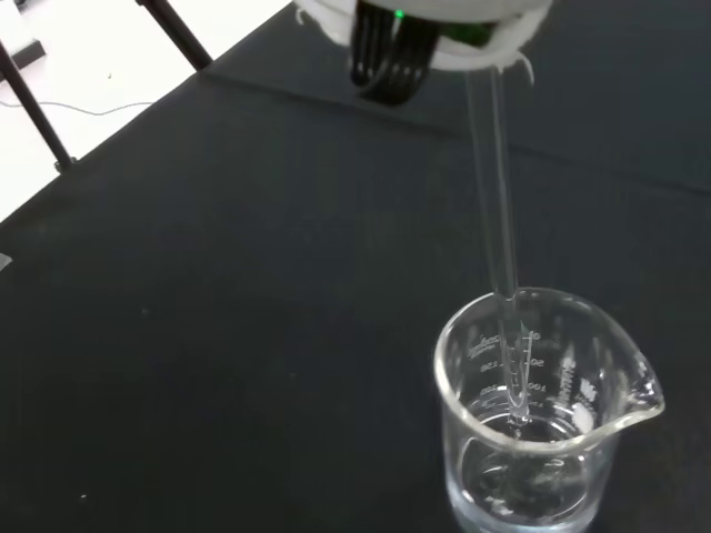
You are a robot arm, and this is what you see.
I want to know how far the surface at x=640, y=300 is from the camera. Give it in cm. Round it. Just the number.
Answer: 36
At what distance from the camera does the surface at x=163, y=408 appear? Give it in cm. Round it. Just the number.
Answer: 35
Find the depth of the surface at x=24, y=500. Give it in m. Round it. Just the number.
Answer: 0.32
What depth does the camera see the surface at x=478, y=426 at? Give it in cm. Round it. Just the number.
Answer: 21
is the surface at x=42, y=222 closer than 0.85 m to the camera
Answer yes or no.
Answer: yes
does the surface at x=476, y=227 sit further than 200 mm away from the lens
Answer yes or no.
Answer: yes
